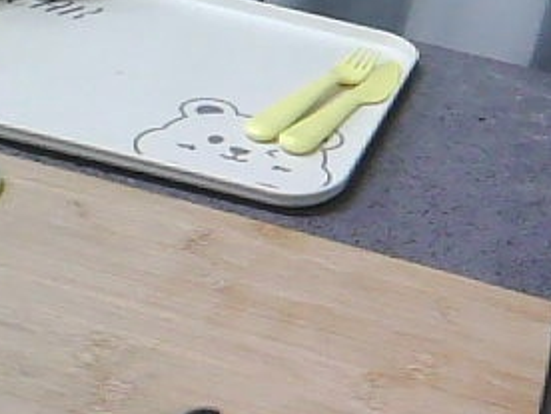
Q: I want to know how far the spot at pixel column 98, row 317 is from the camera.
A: roughly 16.6 inches
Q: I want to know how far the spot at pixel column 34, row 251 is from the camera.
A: roughly 18.0 inches
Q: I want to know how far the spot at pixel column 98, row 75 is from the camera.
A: roughly 25.6 inches
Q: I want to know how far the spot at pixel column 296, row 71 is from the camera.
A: roughly 27.3 inches
